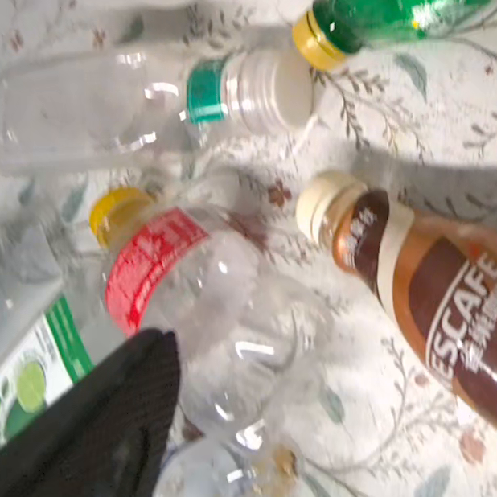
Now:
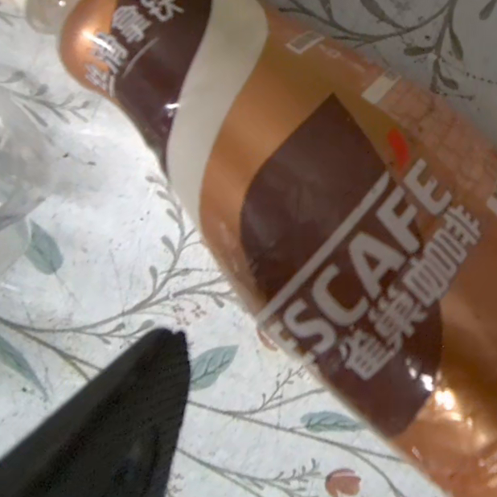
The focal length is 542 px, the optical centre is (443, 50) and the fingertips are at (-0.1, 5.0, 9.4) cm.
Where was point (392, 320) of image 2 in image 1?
[480, 332]
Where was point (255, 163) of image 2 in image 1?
[410, 274]
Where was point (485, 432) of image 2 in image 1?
out of view
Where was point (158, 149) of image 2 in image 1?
[374, 288]
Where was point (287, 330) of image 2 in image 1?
[437, 354]
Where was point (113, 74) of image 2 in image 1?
[352, 254]
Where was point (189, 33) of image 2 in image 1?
[380, 225]
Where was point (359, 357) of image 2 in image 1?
[469, 358]
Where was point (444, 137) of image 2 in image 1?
out of view
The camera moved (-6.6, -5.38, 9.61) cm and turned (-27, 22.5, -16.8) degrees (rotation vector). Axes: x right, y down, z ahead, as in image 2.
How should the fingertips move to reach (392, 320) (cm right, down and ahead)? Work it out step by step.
Match in image 1: (480, 332)
Lens distortion: small
Corrected for the turn = (480, 332) rotated by (27, -22.5, 16.8) degrees = (224, 32)
Parallax in y = 32 - 320 = -288 px
Pixels from centre = 32 - 50 = -18 px
Depth = (focal length × move down - pixels from centre × move ahead) / parallax = (542 × (-5.38) - (-18) × 9.61) / (-288) = (-2915.96 - (-172.98)) / (-288) = -2742.98 / (-288) = 9.5 cm
Right of the camera ≈ -0.9 cm
Down from the camera ≈ 4.5 cm
Offset = (right, down, depth) - fingertips = (-0.9, 4.5, 9.5) - (-0.1, 5.0, 9.4) = (-0.8, -0.5, 0.1) cm
Would closing now pinch that exact spot? yes
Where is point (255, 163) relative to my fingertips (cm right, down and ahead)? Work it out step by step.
Match in image 1: (410, 274)
Lens distortion: small, but non-square pixels can throw off triangulation
Estimated depth ≈ 9.5 cm
Right of the camera = (x - centre x) × depth / focal length = (255 - 443) × 9.5 / 542 = -3.3 cm
Down from the camera = (y - centre y) × depth / focal length = (163 - 50) × 9.5 / 542 = 2.0 cm
Offset = (right, down, depth) - fingertips = (-3.3, 2.0, 9.5) - (-0.1, 5.0, 9.4) = (-3.2, -3.0, 0.1) cm
Would closing now pinch that exact spot? no
